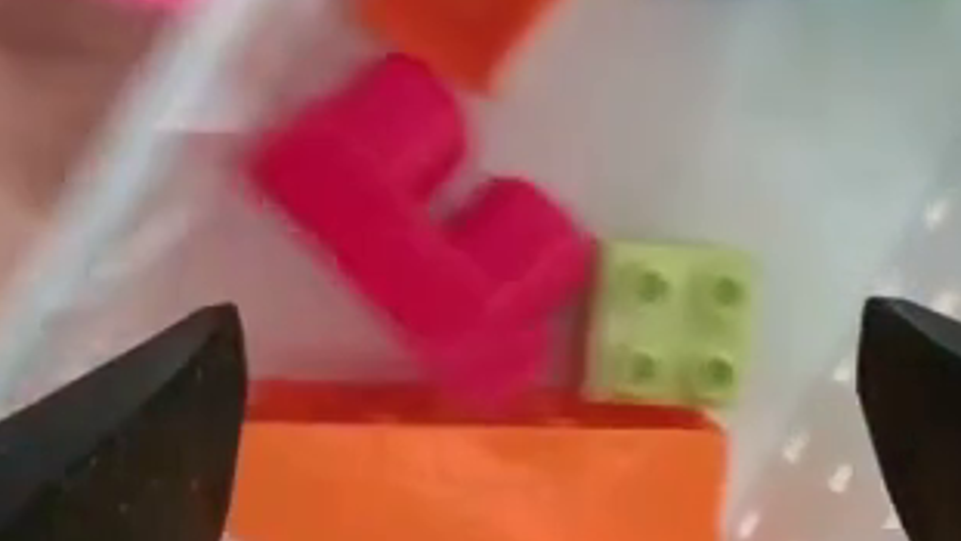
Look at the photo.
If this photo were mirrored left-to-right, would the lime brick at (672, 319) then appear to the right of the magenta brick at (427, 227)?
No

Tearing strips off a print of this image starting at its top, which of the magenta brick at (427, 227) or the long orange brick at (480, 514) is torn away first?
The magenta brick

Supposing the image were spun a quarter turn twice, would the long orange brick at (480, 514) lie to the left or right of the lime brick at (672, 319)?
Right

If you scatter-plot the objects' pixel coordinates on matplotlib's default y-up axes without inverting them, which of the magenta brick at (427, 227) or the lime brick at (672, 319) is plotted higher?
The lime brick

